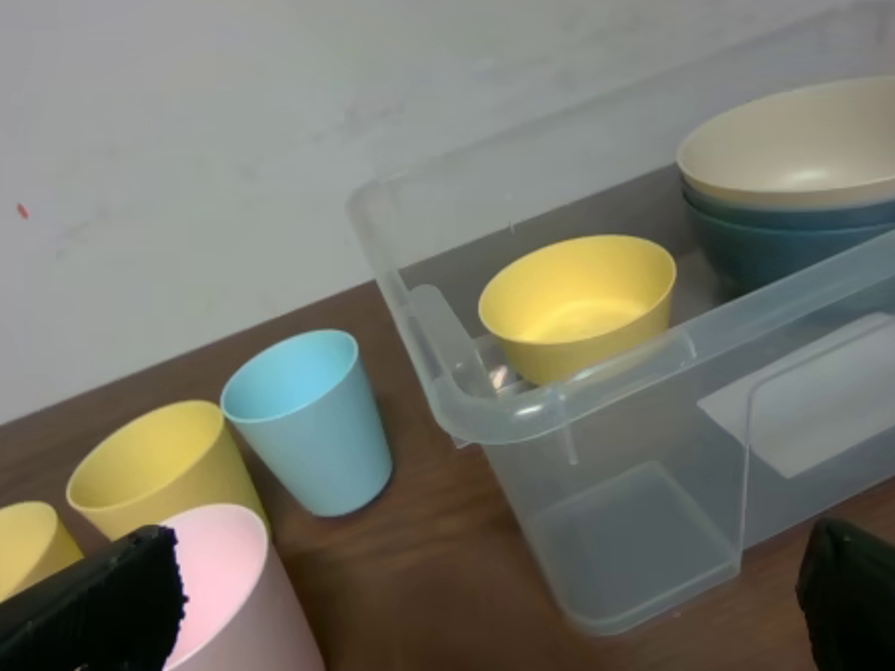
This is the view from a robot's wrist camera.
To carry something from the pink cup located at 247,643 over to the yellow cup located at 13,547, which direction in the camera image does the arm travel, left or right? Answer: left
Is the yellow cup located at 13,547 the wrong answer to 'which is more to the left in this image, the yellow cup located at 13,547 or the pink cup located at 247,643?' Answer: no
